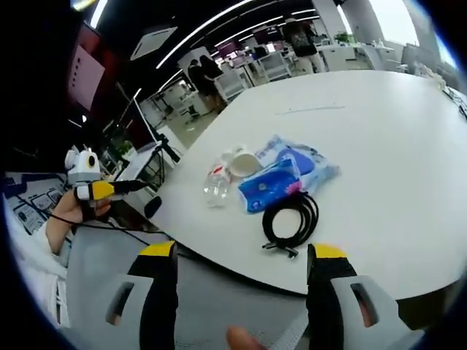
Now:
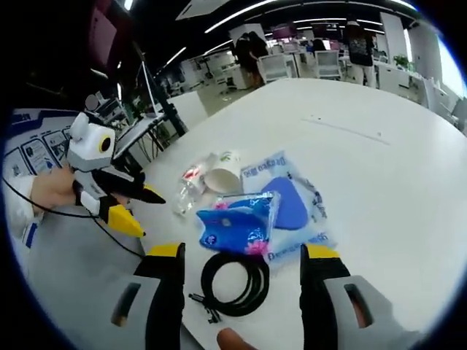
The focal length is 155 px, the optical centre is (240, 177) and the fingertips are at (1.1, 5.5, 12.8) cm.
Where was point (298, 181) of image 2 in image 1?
[296, 148]
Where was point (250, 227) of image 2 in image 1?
[281, 180]
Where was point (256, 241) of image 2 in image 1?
[290, 185]
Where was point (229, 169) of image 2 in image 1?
[248, 153]
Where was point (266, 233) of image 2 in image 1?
[295, 176]
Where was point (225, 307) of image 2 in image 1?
[294, 239]
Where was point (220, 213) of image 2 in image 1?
[256, 180]
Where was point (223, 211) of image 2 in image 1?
[258, 177]
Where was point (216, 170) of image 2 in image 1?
[238, 158]
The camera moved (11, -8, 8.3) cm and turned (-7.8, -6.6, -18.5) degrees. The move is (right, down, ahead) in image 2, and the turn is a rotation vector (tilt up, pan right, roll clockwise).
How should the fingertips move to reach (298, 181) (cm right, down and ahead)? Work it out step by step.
Match in image 1: (296, 148)
Lens distortion: too large to triangulate
Depth ≈ 27.9 cm
Right of the camera ≈ 10.9 cm
Down from the camera ≈ 0.8 cm
Offset = (right, down, depth) − fingertips = (10.9, 0.8, 27.9) − (1.1, 5.5, 12.8) = (9.8, -4.7, 15.1) cm
Would closing now pinch that exact spot? no
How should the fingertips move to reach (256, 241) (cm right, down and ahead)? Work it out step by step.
Match in image 1: (290, 185)
Lens distortion: too large to triangulate
Depth ≈ 20.4 cm
Right of the camera ≈ 2.3 cm
Down from the camera ≈ 9.0 cm
Offset = (right, down, depth) − fingertips = (2.3, 9.0, 20.4) − (1.1, 5.5, 12.8) = (1.2, 3.5, 7.6) cm
Would closing now pinch that exact spot? no
